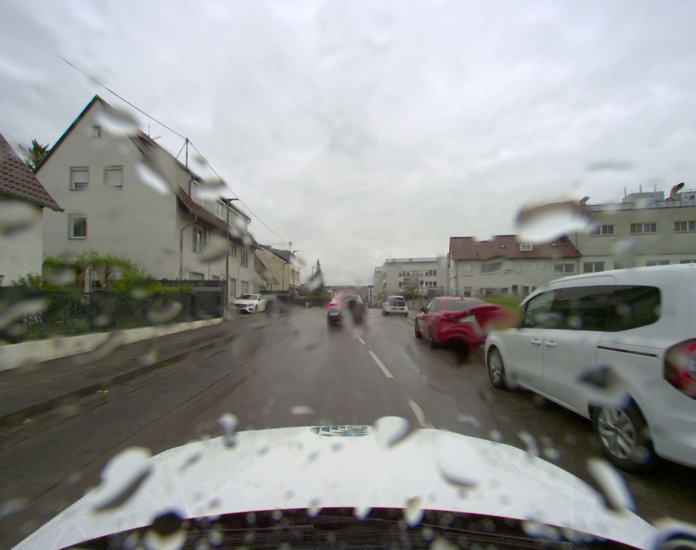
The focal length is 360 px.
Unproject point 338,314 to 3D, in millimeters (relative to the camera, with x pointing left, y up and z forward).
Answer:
(515, -1845, 16476)

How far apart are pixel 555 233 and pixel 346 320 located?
49243mm

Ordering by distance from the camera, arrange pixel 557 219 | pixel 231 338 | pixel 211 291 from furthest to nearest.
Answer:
pixel 557 219
pixel 211 291
pixel 231 338

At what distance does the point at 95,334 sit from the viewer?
869 cm

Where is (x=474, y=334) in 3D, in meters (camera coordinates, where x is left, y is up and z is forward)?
(-3.17, -1.52, 9.12)

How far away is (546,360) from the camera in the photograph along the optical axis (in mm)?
4411

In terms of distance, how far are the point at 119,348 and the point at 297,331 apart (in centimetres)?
675

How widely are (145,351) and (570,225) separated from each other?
58.1 m

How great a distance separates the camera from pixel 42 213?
1191 centimetres

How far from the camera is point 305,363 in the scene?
7.66 meters

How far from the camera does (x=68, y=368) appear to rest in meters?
6.78

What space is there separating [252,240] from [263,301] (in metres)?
8.84

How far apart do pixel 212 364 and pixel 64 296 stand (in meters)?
5.14

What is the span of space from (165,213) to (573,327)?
67.4 ft

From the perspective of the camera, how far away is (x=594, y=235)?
4864cm

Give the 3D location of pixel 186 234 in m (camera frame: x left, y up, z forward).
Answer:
(9.86, 2.39, 21.19)

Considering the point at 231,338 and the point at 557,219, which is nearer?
the point at 231,338

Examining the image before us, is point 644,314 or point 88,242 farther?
point 88,242

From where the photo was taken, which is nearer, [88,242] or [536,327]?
[536,327]

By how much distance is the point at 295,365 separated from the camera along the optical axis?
7.56 metres

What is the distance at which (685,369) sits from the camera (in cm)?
275

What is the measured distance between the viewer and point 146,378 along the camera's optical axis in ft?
22.1

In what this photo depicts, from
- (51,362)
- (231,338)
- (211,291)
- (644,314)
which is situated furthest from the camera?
(211,291)
